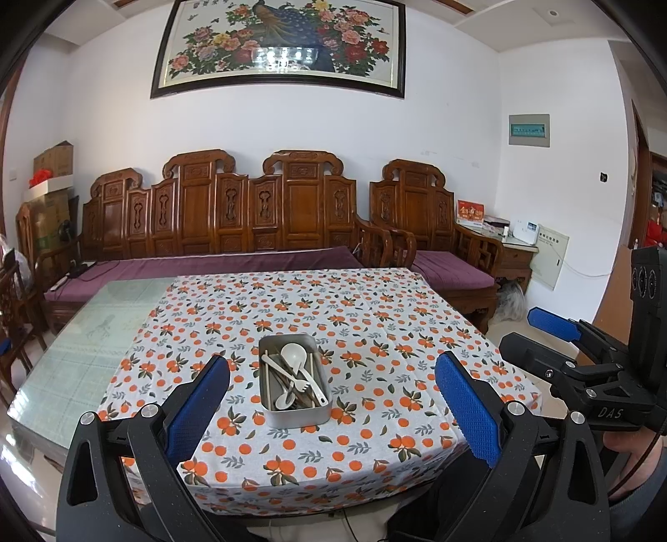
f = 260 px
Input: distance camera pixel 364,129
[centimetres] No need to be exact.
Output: Roughly 155 centimetres.
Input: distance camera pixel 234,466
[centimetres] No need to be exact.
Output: Roughly 31 centimetres.
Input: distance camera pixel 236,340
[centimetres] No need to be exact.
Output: Roughly 60 centimetres.
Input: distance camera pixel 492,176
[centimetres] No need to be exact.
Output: Roughly 186 centimetres.
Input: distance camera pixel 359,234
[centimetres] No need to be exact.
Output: Roughly 157 centimetres.
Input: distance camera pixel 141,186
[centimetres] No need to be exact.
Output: Roughly 133 centimetres.
